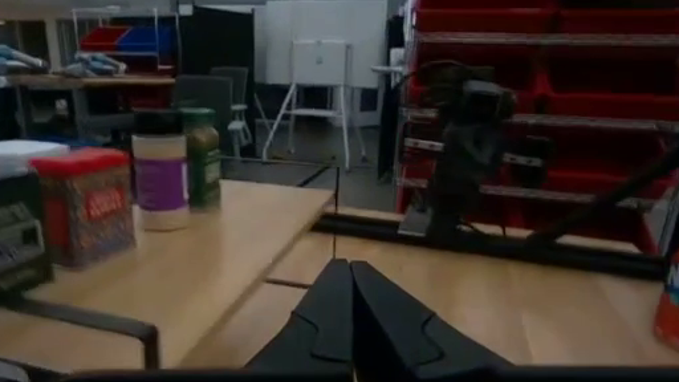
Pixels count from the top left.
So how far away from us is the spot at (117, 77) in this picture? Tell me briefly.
Close to 3.60m.
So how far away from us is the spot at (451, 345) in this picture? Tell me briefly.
Close to 0.06m.
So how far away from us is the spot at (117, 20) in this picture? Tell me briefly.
Close to 4.93m.
